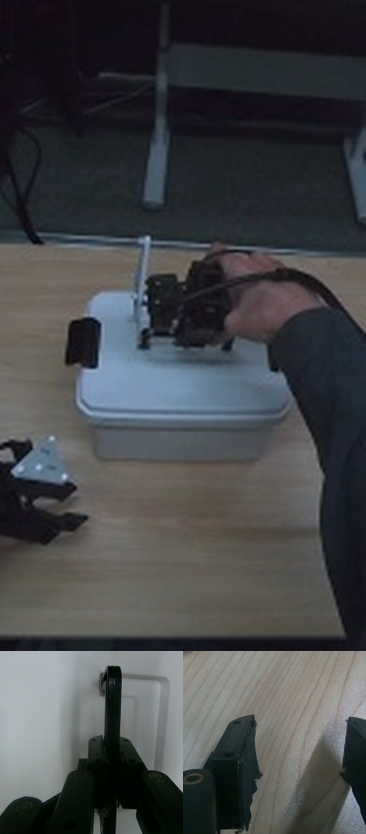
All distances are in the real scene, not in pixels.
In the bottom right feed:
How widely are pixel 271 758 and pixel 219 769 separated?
1.64 inches

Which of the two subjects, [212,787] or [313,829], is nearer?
[212,787]

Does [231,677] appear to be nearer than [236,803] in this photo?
No

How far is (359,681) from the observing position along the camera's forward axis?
0.123m

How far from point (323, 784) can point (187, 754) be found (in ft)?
0.198

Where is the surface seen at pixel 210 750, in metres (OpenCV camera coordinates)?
(-0.028, 0.003, 0.111)

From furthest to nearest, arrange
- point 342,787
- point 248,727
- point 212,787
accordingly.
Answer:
point 342,787 → point 248,727 → point 212,787

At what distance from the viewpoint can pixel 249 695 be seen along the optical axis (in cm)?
11.9

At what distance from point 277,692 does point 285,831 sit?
62 millimetres

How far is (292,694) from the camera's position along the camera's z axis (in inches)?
4.71

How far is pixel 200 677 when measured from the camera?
121 millimetres

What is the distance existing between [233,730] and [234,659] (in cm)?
5.3

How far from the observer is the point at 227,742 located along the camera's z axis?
0.259 ft

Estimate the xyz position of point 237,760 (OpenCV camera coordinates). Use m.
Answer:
(-0.010, 0.005, 0.070)

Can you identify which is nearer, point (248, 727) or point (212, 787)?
point (212, 787)

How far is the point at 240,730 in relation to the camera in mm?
85

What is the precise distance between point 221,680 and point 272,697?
2.6 cm

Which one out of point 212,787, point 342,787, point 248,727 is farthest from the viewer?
point 342,787

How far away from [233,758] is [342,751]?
0.059 meters

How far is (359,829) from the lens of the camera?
104 millimetres

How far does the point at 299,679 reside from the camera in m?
0.122

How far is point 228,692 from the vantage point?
119 mm

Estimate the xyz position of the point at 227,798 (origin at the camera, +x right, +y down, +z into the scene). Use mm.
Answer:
(-14, 16, 74)
